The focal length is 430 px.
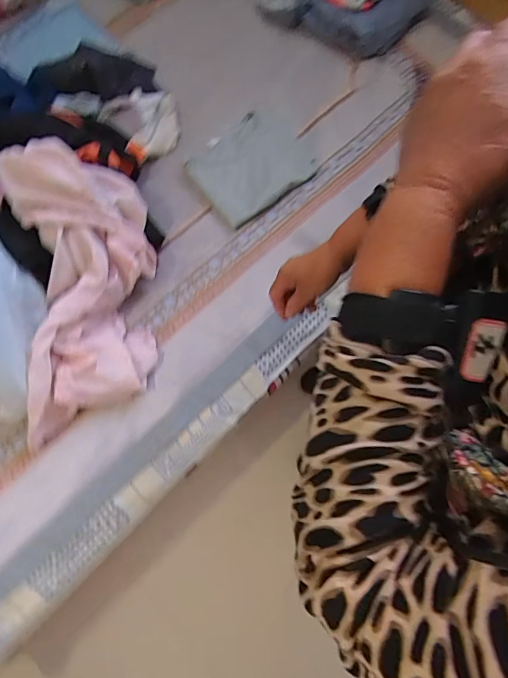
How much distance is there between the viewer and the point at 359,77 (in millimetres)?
1088

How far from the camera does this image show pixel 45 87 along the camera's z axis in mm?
991

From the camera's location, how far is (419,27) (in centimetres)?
109.4

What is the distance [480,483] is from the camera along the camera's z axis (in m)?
0.19

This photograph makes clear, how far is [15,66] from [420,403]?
1.31m

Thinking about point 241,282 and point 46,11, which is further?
point 46,11

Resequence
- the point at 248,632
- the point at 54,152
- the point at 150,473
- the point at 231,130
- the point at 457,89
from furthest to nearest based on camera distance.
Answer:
1. the point at 248,632
2. the point at 231,130
3. the point at 150,473
4. the point at 54,152
5. the point at 457,89

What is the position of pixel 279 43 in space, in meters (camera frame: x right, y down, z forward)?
(0.064, -0.773, 1.104)

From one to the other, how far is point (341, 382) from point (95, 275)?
681 mm

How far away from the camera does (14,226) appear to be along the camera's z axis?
0.81 meters

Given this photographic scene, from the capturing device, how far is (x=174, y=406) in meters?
0.91

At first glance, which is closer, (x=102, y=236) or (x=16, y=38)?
(x=102, y=236)

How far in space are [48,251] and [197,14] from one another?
2.814ft

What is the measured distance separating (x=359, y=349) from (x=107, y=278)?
0.69 meters

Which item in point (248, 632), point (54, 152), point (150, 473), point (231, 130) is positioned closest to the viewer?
point (54, 152)

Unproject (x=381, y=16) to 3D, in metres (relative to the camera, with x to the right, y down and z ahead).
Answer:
(0.316, -0.805, 1.062)

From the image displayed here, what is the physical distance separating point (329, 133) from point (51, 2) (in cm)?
83.8

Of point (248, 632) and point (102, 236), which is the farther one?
point (248, 632)

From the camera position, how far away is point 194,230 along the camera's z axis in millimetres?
969

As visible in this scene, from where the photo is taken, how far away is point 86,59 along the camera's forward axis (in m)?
1.02

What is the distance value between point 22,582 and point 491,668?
92.9 centimetres

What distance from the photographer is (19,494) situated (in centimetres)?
85.6

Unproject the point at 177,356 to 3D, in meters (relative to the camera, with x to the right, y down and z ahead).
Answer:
(-0.165, 0.036, 0.908)
